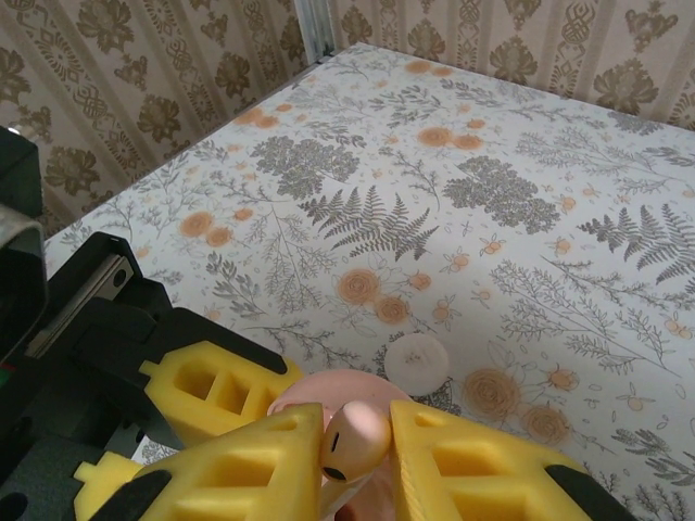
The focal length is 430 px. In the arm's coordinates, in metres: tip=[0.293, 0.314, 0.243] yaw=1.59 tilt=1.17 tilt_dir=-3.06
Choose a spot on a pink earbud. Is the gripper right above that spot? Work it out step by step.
Pink earbud: pixel (353, 441)
Going straight down, the gripper lands at: (356, 421)
Gap right in the picture ≈ 0.001 m
Gap up in the picture ≈ -0.008 m
Picture right, in the arm's axes = (cos(yaw), sin(yaw)) = (cos(1.59), sin(1.59)) = (-0.019, 1.000)
Picture up, in the arm's axes = (-sin(yaw), cos(yaw)) = (-1.000, -0.019)
Move = gap right · picture right + gap up · picture up = 0.001 · (-0.019, 1.000) + (-0.008) · (-1.000, -0.019) = (0.008, 0.001) m
New position = tip + move = (0.293, 0.314) + (0.008, 0.001) = (0.301, 0.315) m
Length of the move = √(0.008² + 0.001²) = 0.008 m
Lined up (within 0.02 m)? 0.008 < 0.02, so yes
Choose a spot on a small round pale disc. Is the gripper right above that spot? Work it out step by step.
Small round pale disc: pixel (417, 361)
Going straight down, the gripper lands at: (356, 421)
Gap right in the picture ≈ 0.018 m
Gap up in the picture ≈ 0.120 m
Picture right, in the arm's axes = (cos(yaw), sin(yaw)) = (cos(1.59), sin(1.59)) = (-0.019, 1.000)
Picture up, in the arm's axes = (-sin(yaw), cos(yaw)) = (-1.000, -0.019)
Move = gap right · picture right + gap up · picture up = 0.018 · (-0.019, 1.000) + 0.120 · (-1.000, -0.019) = (-0.120, 0.016) m
New position = tip + move = (0.293, 0.314) + (-0.120, 0.016) = (0.173, 0.330) m
Length of the move = √((-0.120)² + 0.016²) = 0.121 m
Lined up (within 0.02 m)? 0.121 ≥ 0.02, so no
